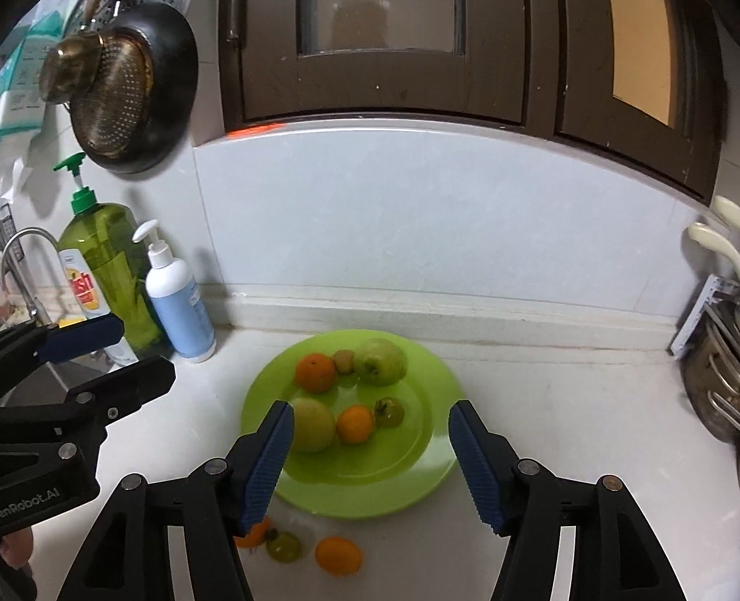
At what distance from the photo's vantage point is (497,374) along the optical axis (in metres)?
0.343

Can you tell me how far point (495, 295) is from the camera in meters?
0.362

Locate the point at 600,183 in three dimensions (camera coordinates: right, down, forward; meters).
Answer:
(0.253, -0.136, 0.256)

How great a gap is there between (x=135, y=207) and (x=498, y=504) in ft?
1.588

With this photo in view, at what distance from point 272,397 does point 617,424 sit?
40.8 cm

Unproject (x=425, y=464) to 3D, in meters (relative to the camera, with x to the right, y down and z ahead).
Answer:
(0.049, 0.142, 0.241)

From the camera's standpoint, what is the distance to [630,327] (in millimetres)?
342

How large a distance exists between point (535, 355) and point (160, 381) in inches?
15.99

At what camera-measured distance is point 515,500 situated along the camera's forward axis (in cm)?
6.2

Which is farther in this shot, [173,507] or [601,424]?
[601,424]

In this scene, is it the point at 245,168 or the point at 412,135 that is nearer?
the point at 412,135

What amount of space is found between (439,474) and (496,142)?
1.020 ft

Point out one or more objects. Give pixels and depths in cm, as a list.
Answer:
- white countertop [568,428]: 27.2 cm
- smaller mandarin [354,423]: 25.8 cm
- yellow-green pear [312,424]: 24.4 cm
- green apple [380,361]: 30.6 cm
- small brownish lychee [343,362]: 32.8 cm
- green tomato [389,411]: 27.3 cm

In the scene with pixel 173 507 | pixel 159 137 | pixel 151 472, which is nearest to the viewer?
pixel 173 507

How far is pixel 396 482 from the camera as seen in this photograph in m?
0.230

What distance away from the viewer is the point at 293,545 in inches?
6.86

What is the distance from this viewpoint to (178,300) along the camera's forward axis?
0.299m

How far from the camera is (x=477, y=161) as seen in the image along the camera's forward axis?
0.272m
